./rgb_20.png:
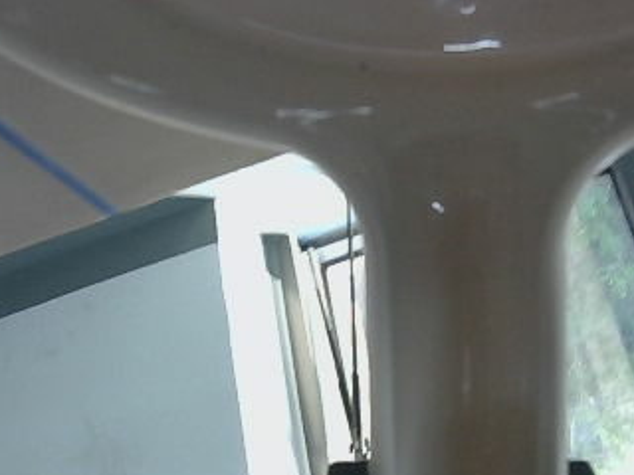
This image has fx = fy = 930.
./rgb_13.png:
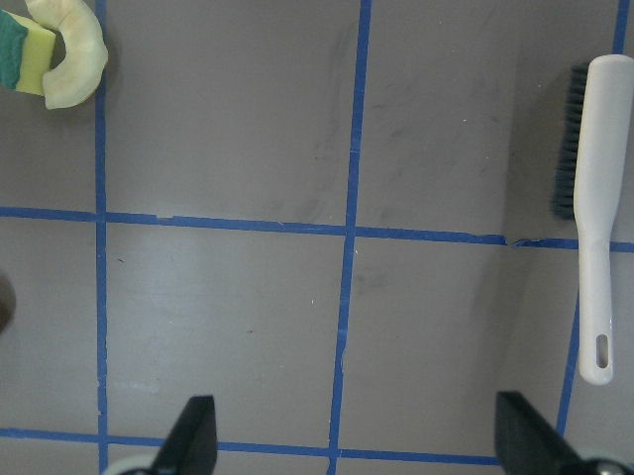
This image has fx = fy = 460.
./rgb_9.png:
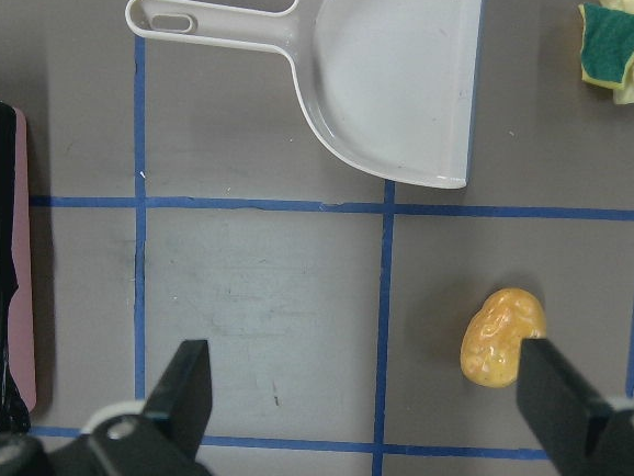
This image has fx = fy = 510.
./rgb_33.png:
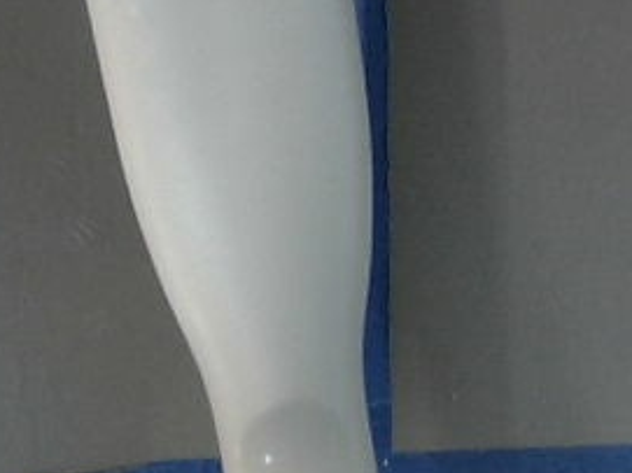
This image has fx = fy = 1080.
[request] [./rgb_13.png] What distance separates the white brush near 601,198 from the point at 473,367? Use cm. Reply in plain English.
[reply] The segment joining the white brush near 601,198 and the point at 473,367 has a length of 20.2 cm.
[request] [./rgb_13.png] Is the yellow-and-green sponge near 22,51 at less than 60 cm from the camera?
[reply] yep
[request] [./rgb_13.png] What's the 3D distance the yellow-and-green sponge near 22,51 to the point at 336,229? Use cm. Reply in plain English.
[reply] The direct distance between the yellow-and-green sponge near 22,51 and the point at 336,229 works out to 31.4 cm.
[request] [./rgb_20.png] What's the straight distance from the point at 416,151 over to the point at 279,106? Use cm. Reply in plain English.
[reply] A straight line from the point at 416,151 to the point at 279,106 would be 2.9 cm long.
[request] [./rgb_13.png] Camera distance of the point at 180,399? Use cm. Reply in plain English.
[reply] The point at 180,399 lies at roughly 47.8 cm from the camera.
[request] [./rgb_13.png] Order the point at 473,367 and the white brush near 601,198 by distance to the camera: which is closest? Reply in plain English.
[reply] Between the point at 473,367 and the white brush near 601,198, the one closer to the camera is the white brush near 601,198.
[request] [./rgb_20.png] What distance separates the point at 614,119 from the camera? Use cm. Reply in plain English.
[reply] The point at 614,119 lies at roughly 14.4 cm from the camera.
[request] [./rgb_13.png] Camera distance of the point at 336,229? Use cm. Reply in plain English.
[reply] The point at 336,229 sits 44.8 cm from the camera.
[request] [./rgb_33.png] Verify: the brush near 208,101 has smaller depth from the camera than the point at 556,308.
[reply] yep
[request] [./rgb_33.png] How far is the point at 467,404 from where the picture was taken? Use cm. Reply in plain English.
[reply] Looking through the camera, the point at 467,404 is about 21.7 cm away.
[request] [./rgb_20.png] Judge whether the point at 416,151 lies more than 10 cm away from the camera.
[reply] yep
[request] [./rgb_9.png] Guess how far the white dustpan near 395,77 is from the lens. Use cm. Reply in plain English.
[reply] The range from the camera to the white dustpan near 395,77 is 46.7 cm.
